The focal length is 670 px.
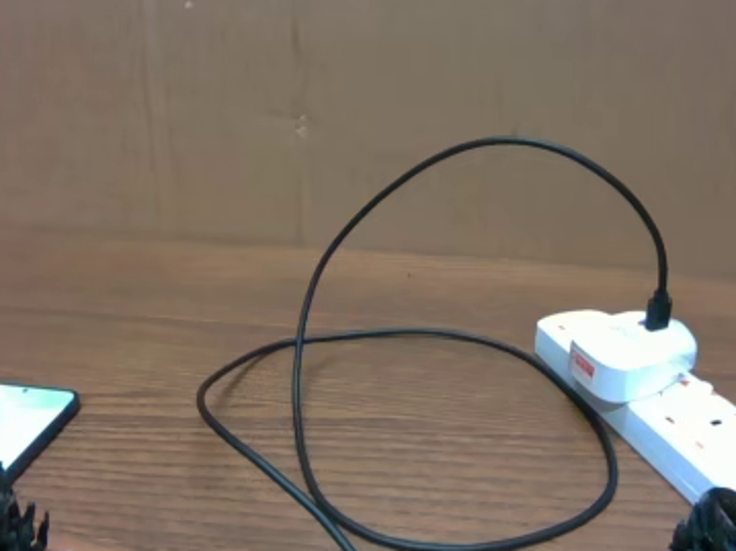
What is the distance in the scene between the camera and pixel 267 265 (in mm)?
614

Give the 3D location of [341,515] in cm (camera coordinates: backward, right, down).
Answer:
(-33.8, -1.3, 12.2)

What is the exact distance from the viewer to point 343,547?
0.988ft

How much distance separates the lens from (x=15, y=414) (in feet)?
1.312

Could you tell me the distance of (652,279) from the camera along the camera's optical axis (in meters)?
0.581

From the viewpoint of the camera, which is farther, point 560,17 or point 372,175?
point 372,175

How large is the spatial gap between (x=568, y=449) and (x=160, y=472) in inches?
9.09

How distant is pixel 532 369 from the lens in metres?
0.456

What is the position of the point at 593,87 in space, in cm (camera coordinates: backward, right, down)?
(-55.0, 18.7, -15.6)

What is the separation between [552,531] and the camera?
32.5 centimetres

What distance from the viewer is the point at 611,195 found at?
0.584m

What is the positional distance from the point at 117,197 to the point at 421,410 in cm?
41.3

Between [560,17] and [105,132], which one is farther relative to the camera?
[105,132]

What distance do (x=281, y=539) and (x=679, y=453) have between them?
0.211 metres

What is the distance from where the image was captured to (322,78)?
587mm

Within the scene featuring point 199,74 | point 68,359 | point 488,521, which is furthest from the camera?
point 199,74

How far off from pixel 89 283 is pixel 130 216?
0.379 ft

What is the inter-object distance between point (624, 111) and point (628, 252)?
0.421 feet

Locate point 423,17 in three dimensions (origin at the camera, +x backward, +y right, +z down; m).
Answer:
(-0.552, 0.046, -0.215)

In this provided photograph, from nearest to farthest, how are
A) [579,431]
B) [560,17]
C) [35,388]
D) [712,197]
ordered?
[579,431], [35,388], [560,17], [712,197]

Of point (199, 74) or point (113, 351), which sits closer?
point (113, 351)

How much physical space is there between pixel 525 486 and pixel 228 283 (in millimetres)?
321

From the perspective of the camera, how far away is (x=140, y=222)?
0.676m
